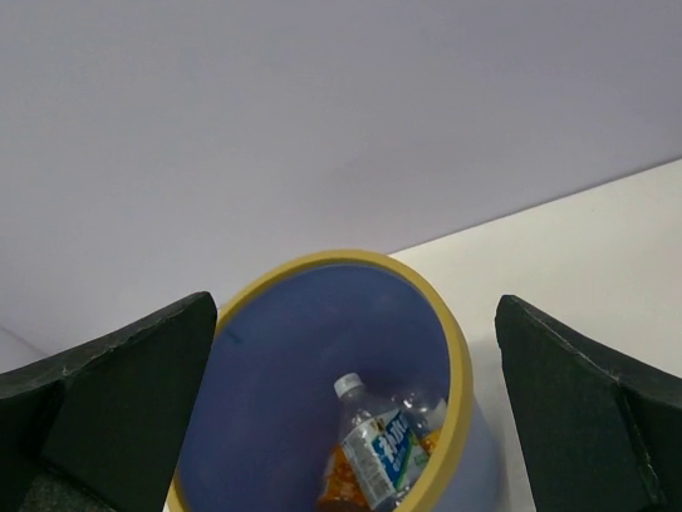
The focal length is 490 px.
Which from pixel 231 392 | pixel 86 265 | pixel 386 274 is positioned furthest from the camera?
pixel 86 265

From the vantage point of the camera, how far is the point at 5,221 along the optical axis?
0.696m

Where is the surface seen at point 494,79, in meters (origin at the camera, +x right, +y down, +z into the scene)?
(0.172, -0.198, 0.538)

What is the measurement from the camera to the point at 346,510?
49.3cm

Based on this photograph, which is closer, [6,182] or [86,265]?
[6,182]

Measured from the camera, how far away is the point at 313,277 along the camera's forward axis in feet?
1.478

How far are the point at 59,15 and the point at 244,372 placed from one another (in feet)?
1.267

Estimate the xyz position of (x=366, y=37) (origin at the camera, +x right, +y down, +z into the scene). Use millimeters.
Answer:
(26, -226, 500)

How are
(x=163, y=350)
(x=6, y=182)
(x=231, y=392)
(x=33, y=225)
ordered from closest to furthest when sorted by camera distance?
(x=163, y=350), (x=231, y=392), (x=6, y=182), (x=33, y=225)

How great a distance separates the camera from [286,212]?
69.3cm

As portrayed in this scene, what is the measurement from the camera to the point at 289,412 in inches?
20.22

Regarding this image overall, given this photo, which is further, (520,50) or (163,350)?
(520,50)

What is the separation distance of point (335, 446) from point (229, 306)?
0.221 metres

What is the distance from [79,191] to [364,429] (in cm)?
47.4

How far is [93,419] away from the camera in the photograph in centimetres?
9.2

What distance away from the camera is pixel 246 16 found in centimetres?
48.4

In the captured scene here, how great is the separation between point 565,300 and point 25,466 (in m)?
0.618

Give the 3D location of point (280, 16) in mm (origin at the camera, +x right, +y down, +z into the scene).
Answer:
(-60, -237, 485)

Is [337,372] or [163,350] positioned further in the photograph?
[337,372]

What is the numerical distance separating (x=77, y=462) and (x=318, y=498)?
1.550ft

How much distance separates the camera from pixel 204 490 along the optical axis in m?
0.387

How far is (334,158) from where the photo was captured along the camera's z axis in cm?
62.2

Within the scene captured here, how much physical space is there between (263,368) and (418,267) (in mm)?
326
